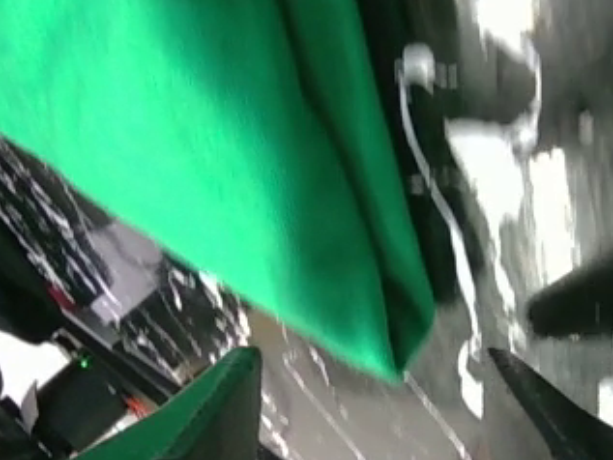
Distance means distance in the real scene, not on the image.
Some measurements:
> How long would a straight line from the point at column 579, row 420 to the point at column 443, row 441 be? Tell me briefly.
Straight line: 12.1 cm.
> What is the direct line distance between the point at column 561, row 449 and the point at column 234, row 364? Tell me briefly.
6.3 cm or so.
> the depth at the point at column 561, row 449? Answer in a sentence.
The camera is 8.9 cm from the point at column 561, row 449.
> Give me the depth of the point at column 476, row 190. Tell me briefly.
About 12.6 cm.
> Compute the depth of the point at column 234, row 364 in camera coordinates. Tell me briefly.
Depth: 13.4 cm.
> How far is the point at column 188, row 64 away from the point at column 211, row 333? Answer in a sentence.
I get 22.7 cm.
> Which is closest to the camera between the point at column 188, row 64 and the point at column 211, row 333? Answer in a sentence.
Pretty sure it's the point at column 188, row 64.
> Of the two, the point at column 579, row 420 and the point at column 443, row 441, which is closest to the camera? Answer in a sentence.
That would be the point at column 579, row 420.
